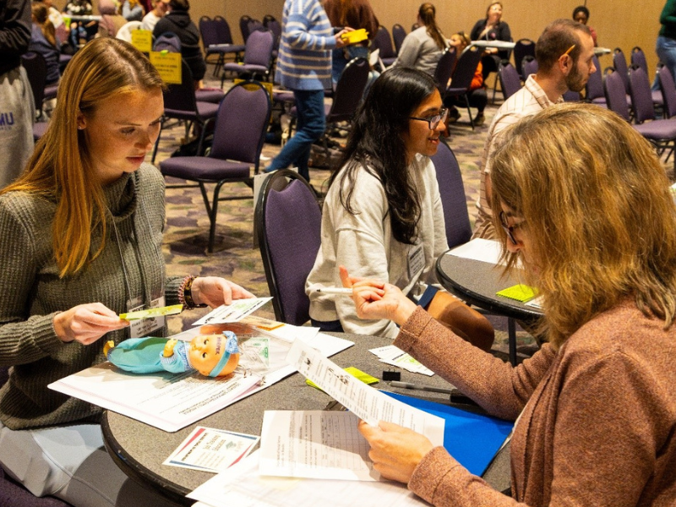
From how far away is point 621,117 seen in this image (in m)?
1.17

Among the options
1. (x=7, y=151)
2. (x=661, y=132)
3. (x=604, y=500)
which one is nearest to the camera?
(x=604, y=500)

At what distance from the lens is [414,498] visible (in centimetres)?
115

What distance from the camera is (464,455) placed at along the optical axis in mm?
1293

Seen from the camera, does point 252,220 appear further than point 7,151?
Yes

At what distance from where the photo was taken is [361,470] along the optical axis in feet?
3.98

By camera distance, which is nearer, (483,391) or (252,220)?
(483,391)

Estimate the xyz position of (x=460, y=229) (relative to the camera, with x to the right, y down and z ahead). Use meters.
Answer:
(0.57, -0.11, 3.46)

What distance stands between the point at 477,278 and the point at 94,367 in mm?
1251

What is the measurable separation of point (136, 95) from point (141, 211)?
1.01 ft

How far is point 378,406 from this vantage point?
4.37 feet

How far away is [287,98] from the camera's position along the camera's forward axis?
6549 millimetres

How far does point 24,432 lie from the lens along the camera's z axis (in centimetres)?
156

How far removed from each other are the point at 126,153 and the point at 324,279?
2.95 ft

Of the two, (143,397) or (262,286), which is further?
(262,286)

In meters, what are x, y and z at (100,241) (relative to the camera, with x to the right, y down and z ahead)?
(-0.53, -0.03, 1.67)

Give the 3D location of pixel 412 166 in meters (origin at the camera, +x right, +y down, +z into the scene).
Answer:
(0.26, -0.30, 2.56)

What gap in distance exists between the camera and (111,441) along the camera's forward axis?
4.26 feet

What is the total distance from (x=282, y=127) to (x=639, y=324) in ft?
22.8

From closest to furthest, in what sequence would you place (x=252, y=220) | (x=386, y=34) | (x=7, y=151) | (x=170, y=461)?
(x=170, y=461) < (x=7, y=151) < (x=252, y=220) < (x=386, y=34)

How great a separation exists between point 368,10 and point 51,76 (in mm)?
3078

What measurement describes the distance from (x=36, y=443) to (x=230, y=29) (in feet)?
46.2

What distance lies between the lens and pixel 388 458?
118 cm
